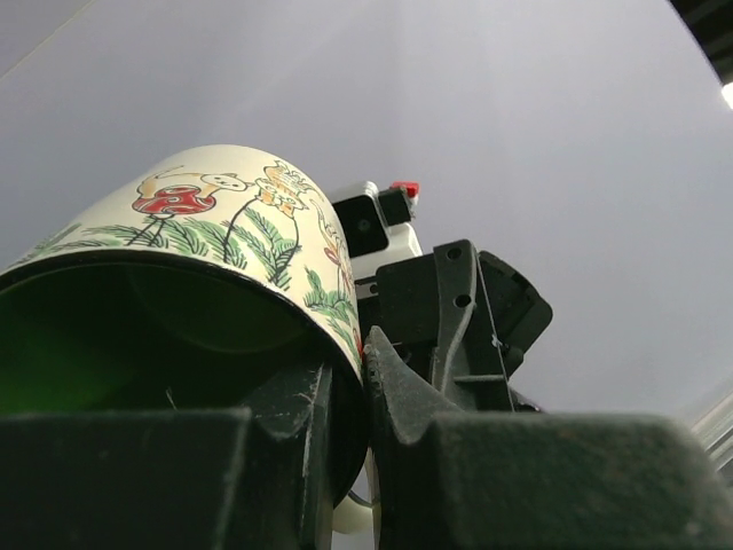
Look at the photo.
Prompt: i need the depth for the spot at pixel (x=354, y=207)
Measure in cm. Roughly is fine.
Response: 28 cm

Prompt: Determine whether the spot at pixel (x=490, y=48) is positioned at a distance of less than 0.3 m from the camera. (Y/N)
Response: N

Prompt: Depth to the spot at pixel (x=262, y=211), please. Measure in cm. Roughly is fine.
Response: 12 cm

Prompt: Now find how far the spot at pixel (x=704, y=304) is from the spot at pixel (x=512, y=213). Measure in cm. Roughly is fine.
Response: 31 cm

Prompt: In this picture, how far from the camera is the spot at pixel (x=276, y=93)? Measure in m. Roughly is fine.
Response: 0.61 m

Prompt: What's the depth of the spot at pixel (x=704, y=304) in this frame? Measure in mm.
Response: 635 mm

